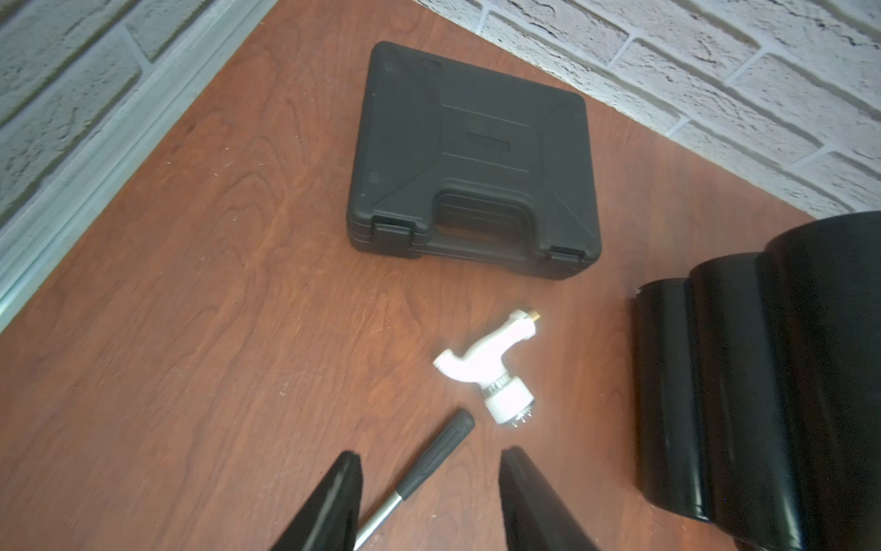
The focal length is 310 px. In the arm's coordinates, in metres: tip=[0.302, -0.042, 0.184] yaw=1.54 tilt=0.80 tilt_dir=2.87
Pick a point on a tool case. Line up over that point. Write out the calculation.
Tool case: at (472, 175)
Going straight down, the gripper lands at: (384, 411)
Gap right in the image ≈ 0.064 m
Gap up in the image ≈ 0.184 m
Image right, in the arm's axes = (cos(yaw), sin(yaw)) = (cos(1.54), sin(1.54)) = (0.031, 1.000)
Image up, in the arm's axes = (-sin(yaw), cos(yaw)) = (-1.000, 0.031)
Move = gap right · image right + gap up · image up = 0.064 · (0.031, 1.000) + 0.184 · (-1.000, 0.031) = (-0.182, 0.070) m
Goal = tip + move = (0.302, -0.042) + (-0.182, 0.070) = (0.120, 0.028) m
Length of the move = √((-0.182)² + 0.070²) = 0.195 m
Lined up already (within 0.02 m)? 0.195 ≥ 0.02, so no
